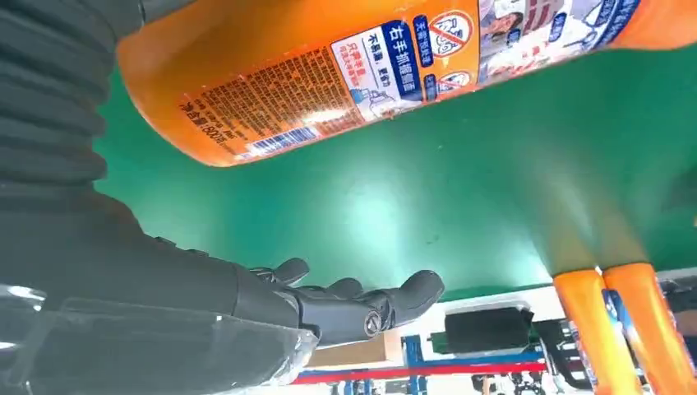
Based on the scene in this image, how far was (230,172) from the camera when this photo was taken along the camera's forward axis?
316 mm

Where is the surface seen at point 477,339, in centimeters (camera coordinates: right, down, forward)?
(34.8, 37.6, 95.1)

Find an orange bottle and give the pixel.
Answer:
(370, 74)

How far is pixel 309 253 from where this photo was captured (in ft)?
1.649

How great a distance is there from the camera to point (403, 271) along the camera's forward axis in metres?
0.598

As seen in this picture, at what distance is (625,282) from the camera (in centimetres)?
59.7

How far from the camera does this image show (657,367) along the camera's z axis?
54.7 cm

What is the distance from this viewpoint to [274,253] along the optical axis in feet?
1.642

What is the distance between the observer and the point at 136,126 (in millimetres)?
256

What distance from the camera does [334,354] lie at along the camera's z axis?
2.731 ft
